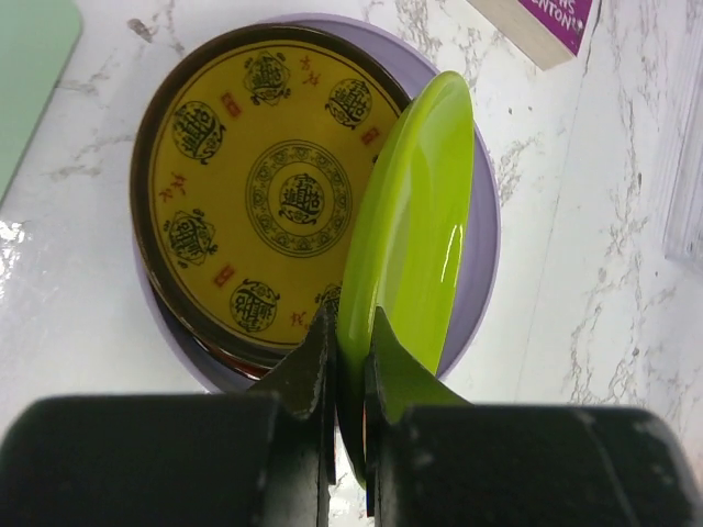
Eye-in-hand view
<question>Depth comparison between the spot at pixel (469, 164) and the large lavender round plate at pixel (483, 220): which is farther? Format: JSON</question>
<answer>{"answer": "large lavender round plate at pixel (483, 220)"}</answer>
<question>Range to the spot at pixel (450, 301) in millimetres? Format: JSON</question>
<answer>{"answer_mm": 222}</answer>
